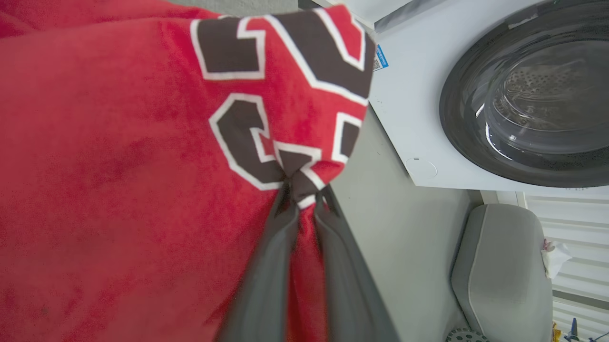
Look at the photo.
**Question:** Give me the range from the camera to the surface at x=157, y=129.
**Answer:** 12 cm

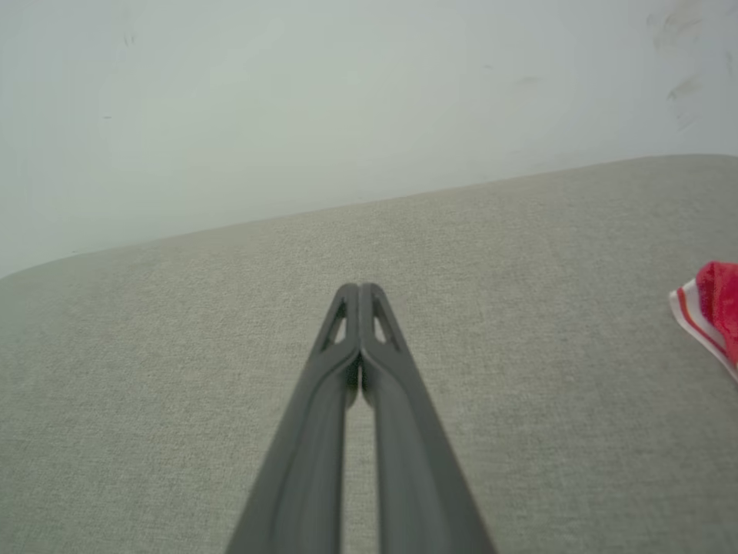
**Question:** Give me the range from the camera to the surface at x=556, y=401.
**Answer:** 20 cm

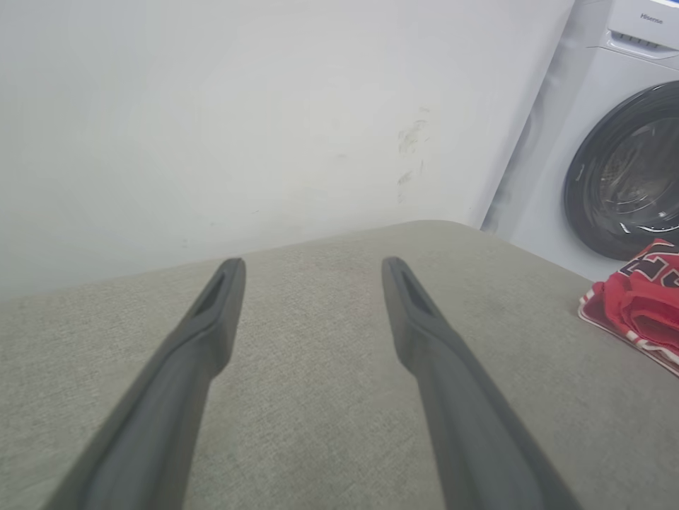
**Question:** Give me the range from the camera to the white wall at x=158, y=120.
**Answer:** 39 cm

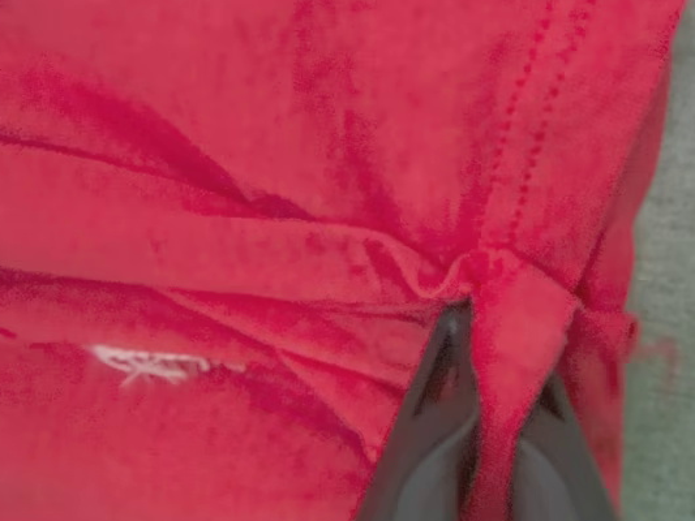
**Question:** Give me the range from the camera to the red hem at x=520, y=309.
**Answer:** 8 cm

